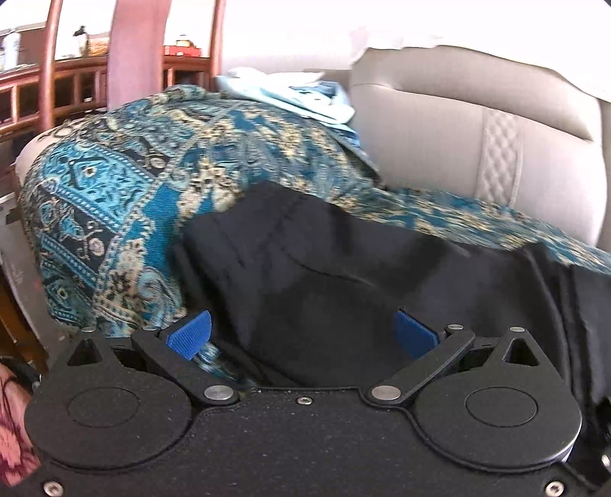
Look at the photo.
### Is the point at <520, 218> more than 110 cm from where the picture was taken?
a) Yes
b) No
b)

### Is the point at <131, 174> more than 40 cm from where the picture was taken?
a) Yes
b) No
b)

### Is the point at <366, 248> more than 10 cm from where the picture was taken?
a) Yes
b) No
a)

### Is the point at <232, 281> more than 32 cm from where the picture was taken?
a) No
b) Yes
a)

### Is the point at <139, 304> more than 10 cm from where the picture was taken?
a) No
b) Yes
b)

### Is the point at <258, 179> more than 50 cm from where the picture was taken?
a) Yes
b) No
b)

